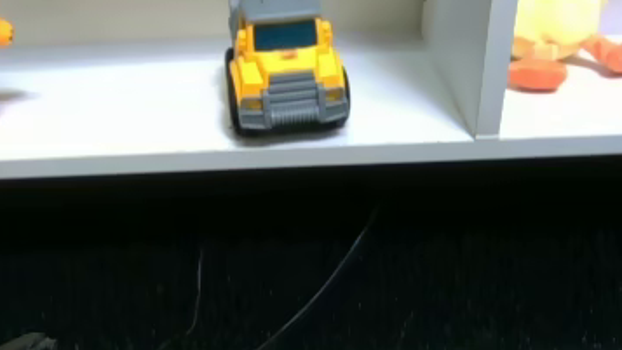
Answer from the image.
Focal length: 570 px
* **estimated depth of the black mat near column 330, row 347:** 30.2 centimeters
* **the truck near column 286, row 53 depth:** 29.0 centimeters
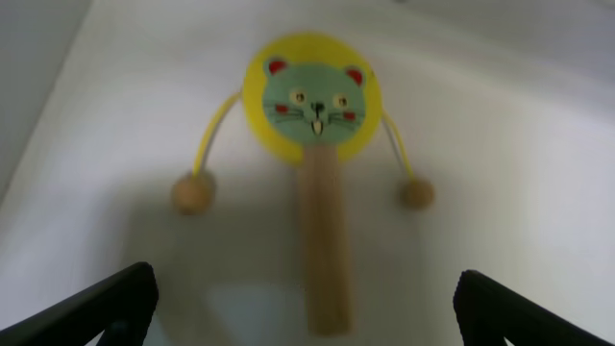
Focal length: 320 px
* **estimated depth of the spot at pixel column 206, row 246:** 11.4 centimeters
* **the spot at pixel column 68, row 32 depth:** 11.1 centimeters
